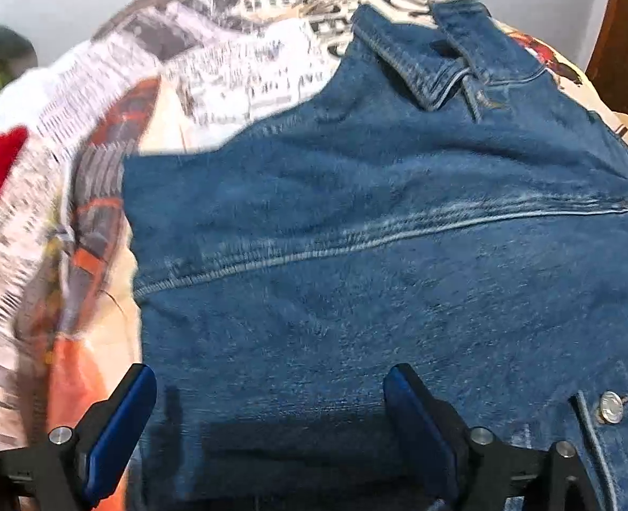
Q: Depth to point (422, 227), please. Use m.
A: 0.158 metres
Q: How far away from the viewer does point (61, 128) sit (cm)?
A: 26.9 centimetres
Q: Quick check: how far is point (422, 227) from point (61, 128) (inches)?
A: 14.8 inches
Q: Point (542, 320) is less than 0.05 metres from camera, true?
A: no
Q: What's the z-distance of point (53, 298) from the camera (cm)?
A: 17.2 centimetres
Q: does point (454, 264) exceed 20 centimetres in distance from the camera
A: no
